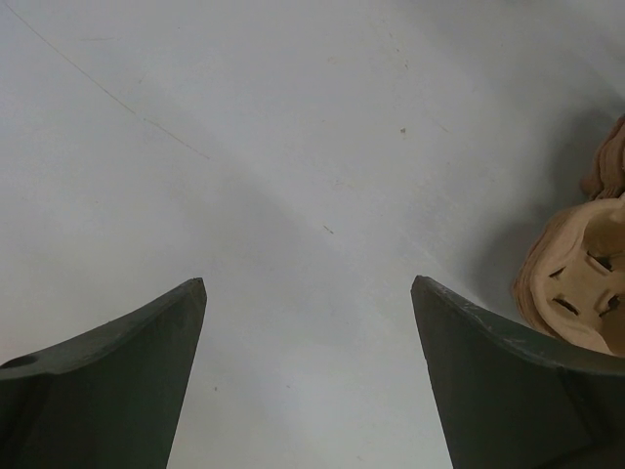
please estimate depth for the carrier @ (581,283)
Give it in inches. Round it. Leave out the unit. 11
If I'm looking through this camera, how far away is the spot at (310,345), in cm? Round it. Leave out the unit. 30
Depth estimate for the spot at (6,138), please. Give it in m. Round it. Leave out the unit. 0.30
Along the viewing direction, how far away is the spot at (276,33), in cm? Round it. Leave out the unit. 32
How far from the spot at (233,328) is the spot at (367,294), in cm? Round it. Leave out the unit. 11
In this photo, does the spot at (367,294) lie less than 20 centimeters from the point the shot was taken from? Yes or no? no
